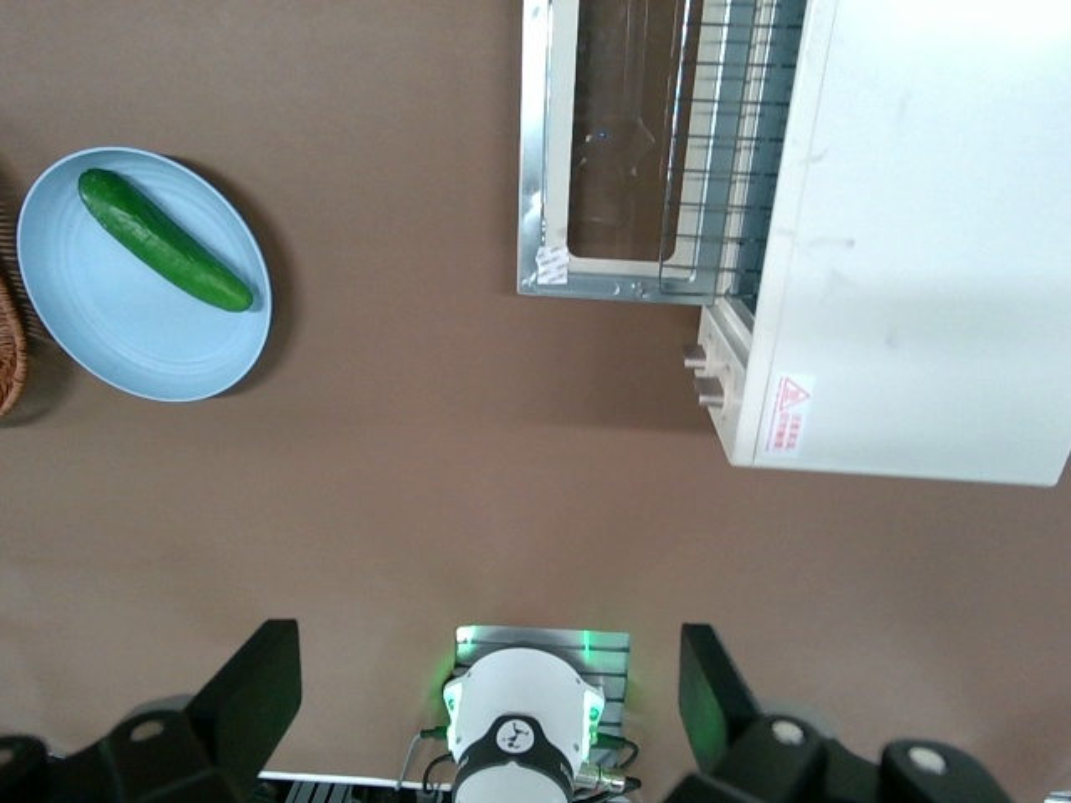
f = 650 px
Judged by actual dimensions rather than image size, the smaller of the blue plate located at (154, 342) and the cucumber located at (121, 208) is the cucumber.
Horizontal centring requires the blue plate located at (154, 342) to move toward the right.
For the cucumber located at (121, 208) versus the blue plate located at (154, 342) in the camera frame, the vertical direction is up.
